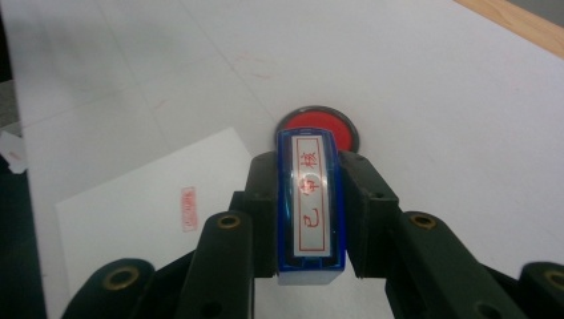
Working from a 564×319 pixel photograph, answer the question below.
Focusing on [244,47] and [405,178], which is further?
[244,47]

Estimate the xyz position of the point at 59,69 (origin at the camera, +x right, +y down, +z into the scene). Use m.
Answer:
(-0.236, -0.095, 0.304)

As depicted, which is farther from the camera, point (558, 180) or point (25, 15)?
point (25, 15)

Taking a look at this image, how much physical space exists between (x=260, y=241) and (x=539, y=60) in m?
0.384

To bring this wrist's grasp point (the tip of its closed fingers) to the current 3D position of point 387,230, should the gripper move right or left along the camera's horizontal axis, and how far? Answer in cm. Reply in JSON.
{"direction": "right", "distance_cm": 1.7}

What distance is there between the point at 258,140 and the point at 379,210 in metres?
0.187

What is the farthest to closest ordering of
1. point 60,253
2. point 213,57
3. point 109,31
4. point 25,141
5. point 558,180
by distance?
point 109,31, point 213,57, point 25,141, point 558,180, point 60,253

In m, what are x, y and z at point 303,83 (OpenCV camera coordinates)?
(0.022, -0.076, 0.289)

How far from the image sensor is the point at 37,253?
0.200m

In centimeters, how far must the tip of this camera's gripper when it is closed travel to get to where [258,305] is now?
11.0

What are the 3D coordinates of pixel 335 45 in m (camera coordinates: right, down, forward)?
(0.061, -0.126, 0.321)

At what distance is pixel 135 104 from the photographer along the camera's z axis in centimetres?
27.5

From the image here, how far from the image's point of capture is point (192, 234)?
0.672 feet

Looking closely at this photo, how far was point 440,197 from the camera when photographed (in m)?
0.218

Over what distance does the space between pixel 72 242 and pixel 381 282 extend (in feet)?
0.700

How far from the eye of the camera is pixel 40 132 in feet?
0.846

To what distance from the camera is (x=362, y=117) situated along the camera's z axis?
0.262 m

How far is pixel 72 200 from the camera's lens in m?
0.221

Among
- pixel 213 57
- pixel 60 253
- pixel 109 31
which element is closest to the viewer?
pixel 60 253

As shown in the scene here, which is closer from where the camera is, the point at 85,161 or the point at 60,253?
the point at 60,253

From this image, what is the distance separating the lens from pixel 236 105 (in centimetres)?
27.2

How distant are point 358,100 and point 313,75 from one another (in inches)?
2.14

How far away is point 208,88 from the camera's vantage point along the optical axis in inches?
11.24

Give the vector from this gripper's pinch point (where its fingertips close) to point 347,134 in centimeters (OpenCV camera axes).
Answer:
(4.5, -2.6, 12.3)

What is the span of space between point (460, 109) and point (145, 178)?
0.284 m

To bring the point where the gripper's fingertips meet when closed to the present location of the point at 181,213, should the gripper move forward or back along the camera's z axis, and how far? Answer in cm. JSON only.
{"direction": "forward", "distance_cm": 10.1}

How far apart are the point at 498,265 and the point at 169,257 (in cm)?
22.0
